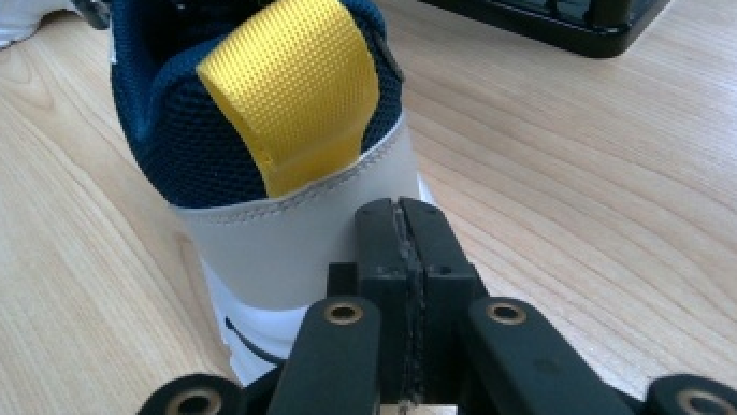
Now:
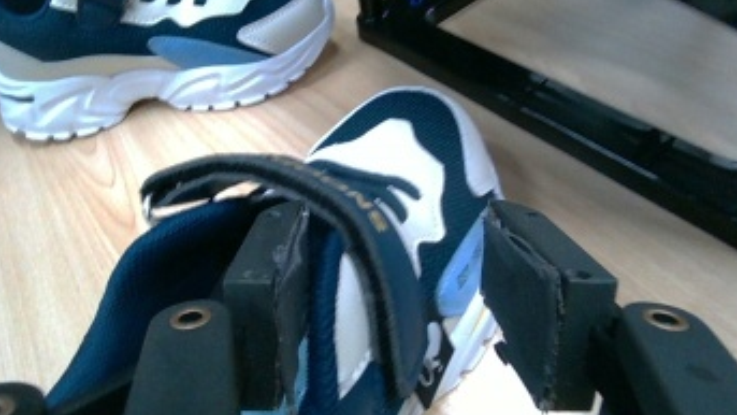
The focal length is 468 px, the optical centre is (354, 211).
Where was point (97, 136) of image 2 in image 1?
[10, 48]
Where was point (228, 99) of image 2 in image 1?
hidden
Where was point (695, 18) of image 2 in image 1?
out of view
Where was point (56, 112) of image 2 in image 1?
out of view
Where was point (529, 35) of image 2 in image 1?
out of view
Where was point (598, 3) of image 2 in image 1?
out of view
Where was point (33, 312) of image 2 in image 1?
out of view
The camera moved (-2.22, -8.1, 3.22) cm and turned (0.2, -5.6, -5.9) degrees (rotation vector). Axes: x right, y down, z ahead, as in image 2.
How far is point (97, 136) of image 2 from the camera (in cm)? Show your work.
In image 1: (10, 48)
Lens distortion: small
Corrected for the turn = (10, 48) rotated by (-0.2, 5.6, 5.9) degrees = (93, 30)
Disparity in y = 30 − 136 = -106 px
Pixels from centre = 30 − 211 = -181 px
Depth = (focal length × move down − pixels from centre × move ahead) ÷ disparity = (468 × (-8.1) − (-181) × 3.22) ÷ (-106) = (-3790.8 − (-582.82)) ÷ (-106) = -3207.98 ÷ (-106) = 30.3 cm
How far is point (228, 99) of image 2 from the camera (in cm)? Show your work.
In image 1: hidden, so can't triangulate
Depth ≈ 28.4 cm
